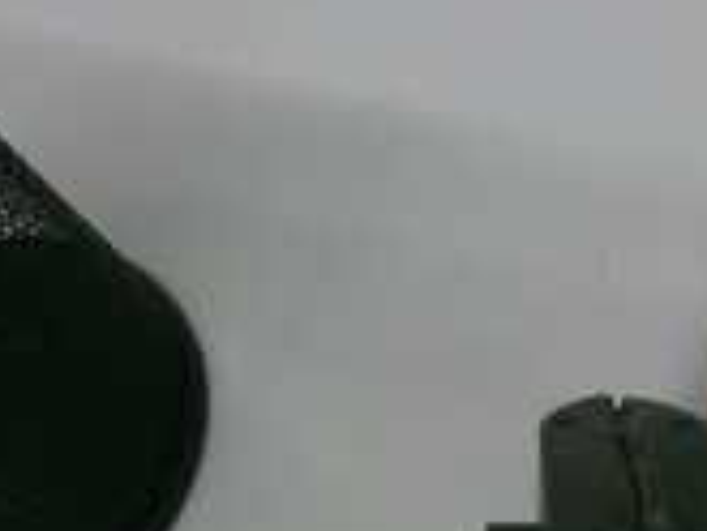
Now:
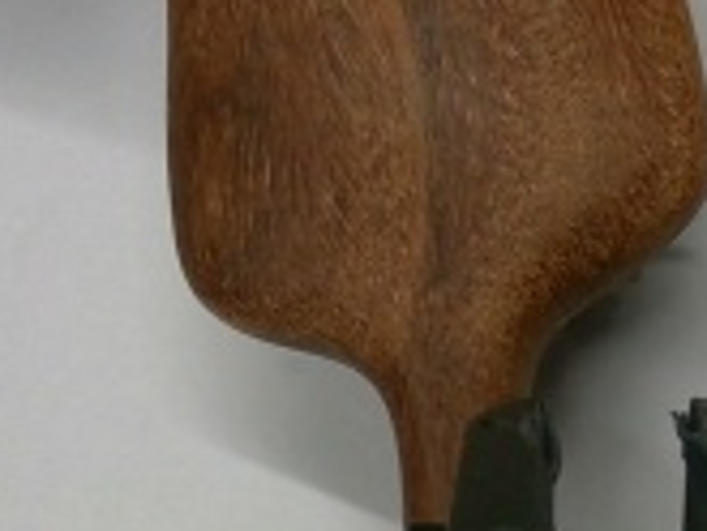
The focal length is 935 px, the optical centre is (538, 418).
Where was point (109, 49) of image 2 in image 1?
out of view
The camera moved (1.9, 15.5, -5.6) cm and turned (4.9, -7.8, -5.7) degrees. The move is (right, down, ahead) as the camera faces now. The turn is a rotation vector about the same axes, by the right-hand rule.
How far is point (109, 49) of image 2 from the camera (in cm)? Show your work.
In image 1: out of view, so can't triangulate
Depth by eye: about 21.0 cm
